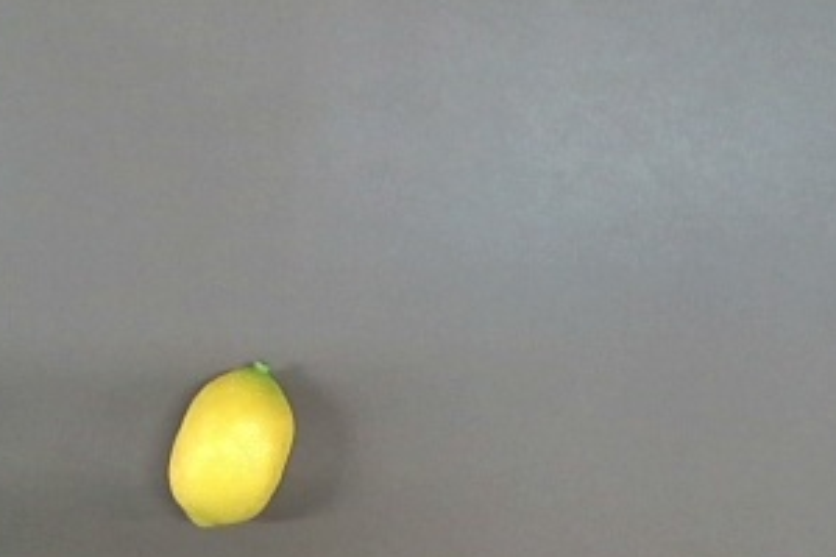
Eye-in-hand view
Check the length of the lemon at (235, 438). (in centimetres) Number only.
9.0

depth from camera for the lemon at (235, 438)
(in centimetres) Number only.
56.0

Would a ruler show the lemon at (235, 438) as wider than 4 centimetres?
yes

